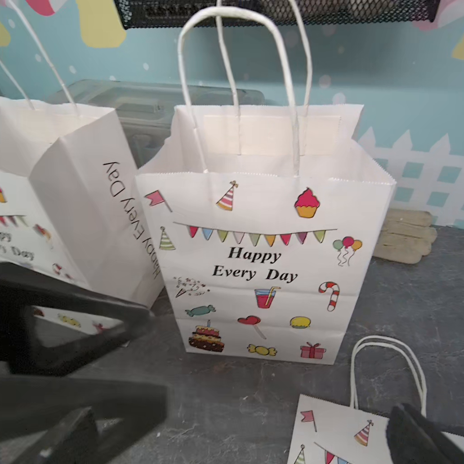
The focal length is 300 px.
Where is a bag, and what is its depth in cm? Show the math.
Location: (274, 194)
Opposite edges: (151, 159), (379, 230)
Apparent size = √((379 − 151)² + (230 − 159)²) = 239 px
True size ≈ 20.9 cm
Depth = focal length × true size ÷ apparent size = 300 × 20.9 ÷ 239 = 26.2 cm
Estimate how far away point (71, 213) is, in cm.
32.8
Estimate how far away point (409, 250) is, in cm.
54.1
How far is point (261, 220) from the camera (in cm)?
26.7
